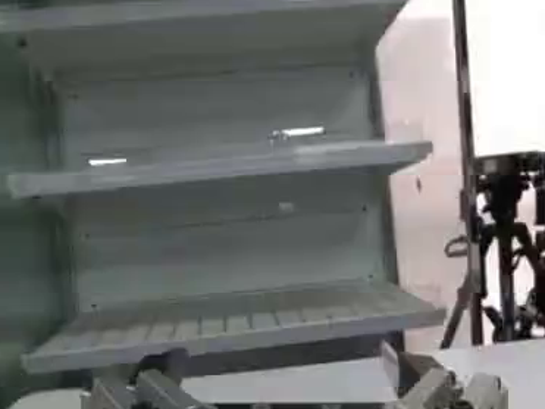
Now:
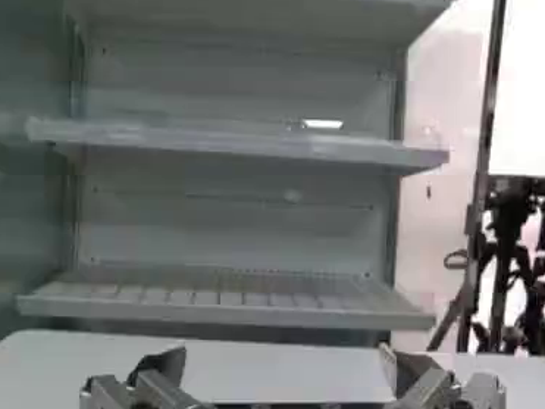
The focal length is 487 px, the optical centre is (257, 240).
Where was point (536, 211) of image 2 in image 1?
[529, 186]
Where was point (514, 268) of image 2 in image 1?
[517, 247]
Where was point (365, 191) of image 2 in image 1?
[355, 194]
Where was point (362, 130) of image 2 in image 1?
[343, 132]
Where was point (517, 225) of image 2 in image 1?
[512, 203]
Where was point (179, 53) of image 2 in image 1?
[150, 87]
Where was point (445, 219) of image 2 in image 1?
[440, 209]
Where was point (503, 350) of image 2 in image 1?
[518, 330]
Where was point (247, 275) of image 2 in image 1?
[251, 297]
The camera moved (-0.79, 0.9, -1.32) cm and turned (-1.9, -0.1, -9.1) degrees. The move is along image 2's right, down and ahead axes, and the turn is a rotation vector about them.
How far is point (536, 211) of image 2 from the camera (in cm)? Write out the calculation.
Same point in image 1: (529, 186)
Lens distortion: small
Corrected for the turn = (529, 186) rotated by (1.9, 0.1, 9.1) degrees = (537, 214)
Shift in y = 214 - 211 = 3 px, too small to triangulate
Estimated depth ≈ 118.2 cm
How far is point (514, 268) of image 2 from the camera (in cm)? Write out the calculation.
Same point in image 1: (517, 247)
Lens distortion: small
Corrected for the turn = (517, 247) rotated by (1.9, 0.1, 9.1) degrees = (515, 272)
Shift in y = 272 - 268 = 4 px, too small to triangulate
Estimated depth ≈ 122.0 cm
